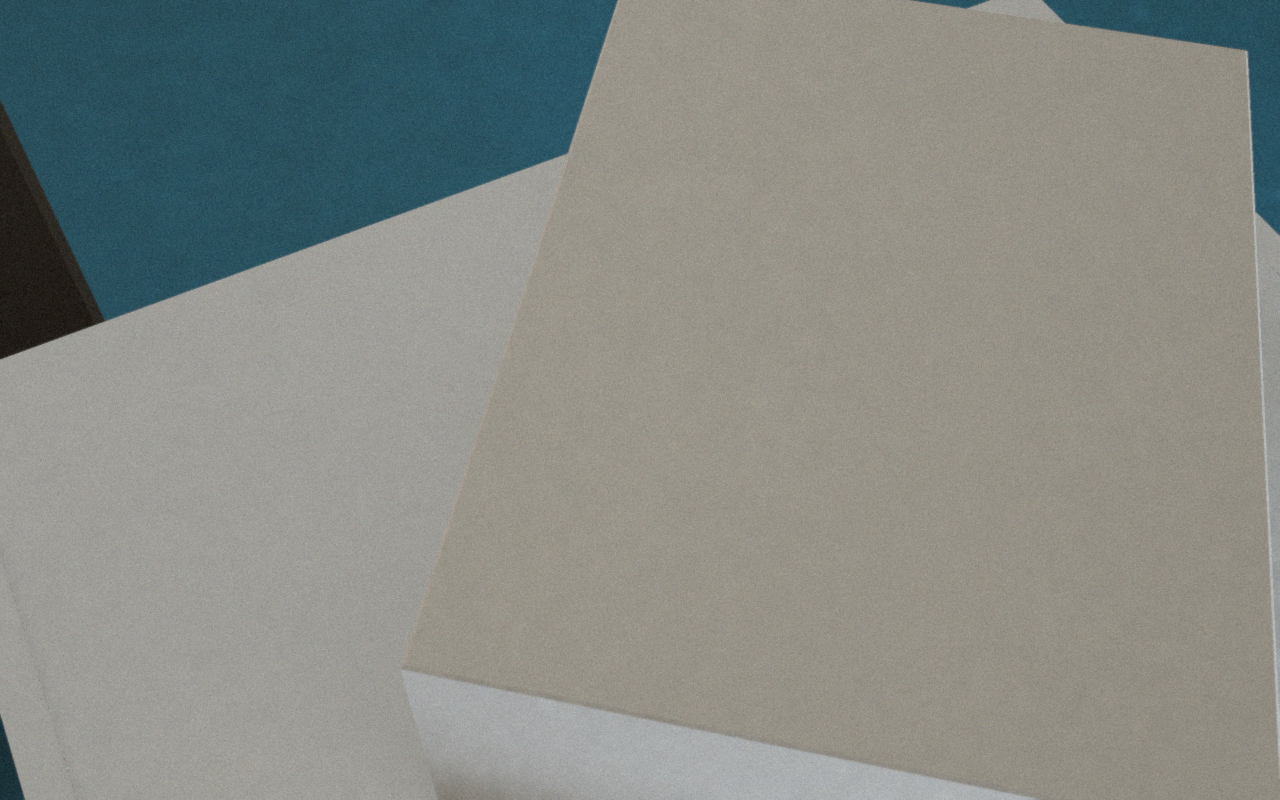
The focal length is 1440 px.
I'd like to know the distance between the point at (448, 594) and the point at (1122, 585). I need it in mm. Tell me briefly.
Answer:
Estimated: 138 mm.
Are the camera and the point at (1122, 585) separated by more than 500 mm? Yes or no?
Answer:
No
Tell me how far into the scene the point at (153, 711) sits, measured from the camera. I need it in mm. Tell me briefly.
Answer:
Somewhere near 359 mm.
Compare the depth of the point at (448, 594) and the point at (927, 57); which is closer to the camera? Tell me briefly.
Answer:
The point at (448, 594) is nearer the lens.
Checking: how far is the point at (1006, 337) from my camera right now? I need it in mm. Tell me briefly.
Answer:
It's roughly 330 mm from the lens.
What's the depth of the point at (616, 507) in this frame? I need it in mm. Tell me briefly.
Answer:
It's about 303 mm away.
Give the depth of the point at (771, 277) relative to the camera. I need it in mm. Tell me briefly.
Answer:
About 339 mm from the camera.
